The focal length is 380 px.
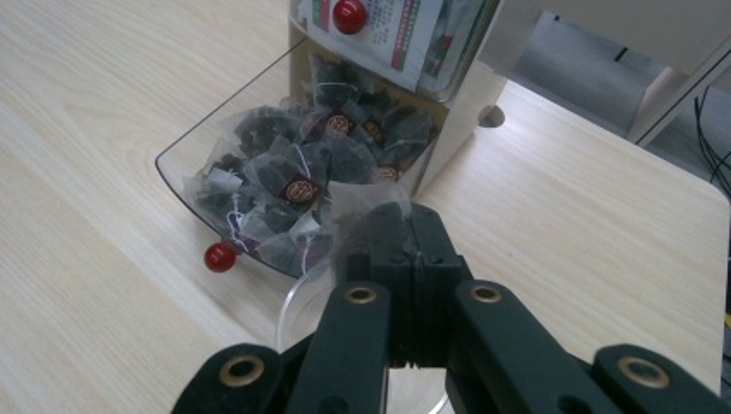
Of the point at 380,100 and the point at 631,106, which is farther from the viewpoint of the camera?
the point at 631,106

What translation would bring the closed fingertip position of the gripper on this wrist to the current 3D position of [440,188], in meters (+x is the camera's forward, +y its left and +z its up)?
(0.203, -0.055, 0.021)

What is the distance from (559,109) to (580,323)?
0.254 metres

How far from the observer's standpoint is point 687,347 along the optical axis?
26.4 centimetres

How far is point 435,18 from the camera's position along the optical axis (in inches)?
7.00

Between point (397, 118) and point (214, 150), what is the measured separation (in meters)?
0.123

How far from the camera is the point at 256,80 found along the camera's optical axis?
24.4 centimetres

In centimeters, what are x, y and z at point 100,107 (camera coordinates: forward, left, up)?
(31.0, 22.0, 8.3)

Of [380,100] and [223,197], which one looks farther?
[380,100]

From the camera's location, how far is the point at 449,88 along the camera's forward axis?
0.204m

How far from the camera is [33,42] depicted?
0.346 meters

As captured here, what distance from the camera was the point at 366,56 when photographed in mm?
209

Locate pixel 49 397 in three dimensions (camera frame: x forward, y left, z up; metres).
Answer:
(0.191, 0.161, -0.098)

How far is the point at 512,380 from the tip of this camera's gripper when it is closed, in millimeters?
65

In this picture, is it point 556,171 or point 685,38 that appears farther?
point 685,38

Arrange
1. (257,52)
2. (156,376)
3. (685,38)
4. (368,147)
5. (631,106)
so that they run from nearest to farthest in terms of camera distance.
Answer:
(156,376) < (368,147) < (257,52) < (685,38) < (631,106)

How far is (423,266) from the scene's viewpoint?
8.3cm

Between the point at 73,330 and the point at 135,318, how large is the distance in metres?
0.031

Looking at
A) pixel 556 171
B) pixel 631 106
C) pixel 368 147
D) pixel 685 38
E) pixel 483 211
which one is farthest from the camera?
pixel 631 106

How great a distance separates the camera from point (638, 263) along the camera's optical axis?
30.3 cm

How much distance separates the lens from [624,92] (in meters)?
1.762

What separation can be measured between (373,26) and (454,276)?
157 millimetres

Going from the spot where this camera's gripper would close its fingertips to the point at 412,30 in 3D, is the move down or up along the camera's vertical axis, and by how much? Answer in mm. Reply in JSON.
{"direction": "up", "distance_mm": 95}

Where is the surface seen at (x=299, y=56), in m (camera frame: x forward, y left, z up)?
(0.264, 0.046, 0.106)

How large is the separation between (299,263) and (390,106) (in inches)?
5.28

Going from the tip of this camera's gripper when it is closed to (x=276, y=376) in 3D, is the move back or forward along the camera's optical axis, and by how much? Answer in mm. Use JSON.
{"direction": "back", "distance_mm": 57}

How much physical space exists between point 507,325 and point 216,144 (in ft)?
0.708
